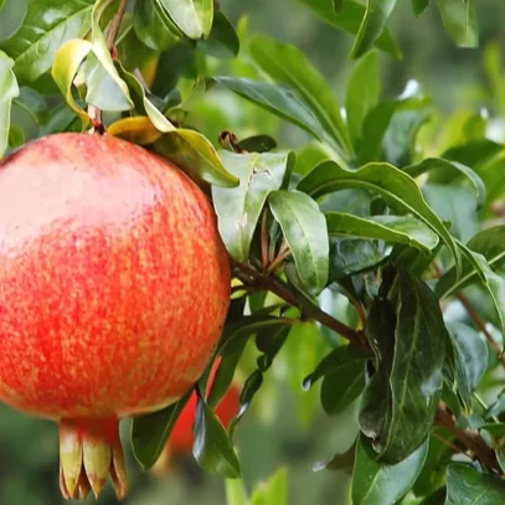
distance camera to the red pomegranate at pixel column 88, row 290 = 22.2in
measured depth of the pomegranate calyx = 23.9in
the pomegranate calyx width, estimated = 0.8in
